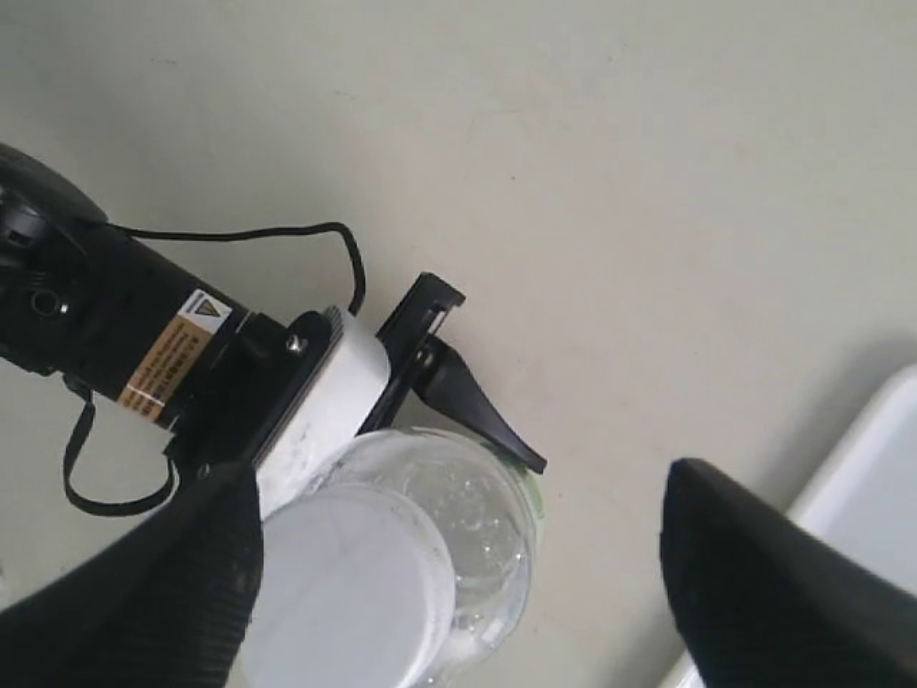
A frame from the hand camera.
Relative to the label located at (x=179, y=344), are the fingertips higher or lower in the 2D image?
lower
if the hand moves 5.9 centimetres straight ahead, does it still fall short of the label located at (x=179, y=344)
yes
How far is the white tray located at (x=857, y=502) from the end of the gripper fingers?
about 28.0 centimetres
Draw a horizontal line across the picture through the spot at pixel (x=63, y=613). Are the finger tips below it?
no
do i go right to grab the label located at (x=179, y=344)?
no
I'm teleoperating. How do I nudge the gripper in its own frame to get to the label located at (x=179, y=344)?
10.2 centimetres to the left, 2.8 centimetres down, 14.3 centimetres forward
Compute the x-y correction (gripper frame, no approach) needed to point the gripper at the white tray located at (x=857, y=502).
18.4 centimetres to the right, 12.0 centimetres down
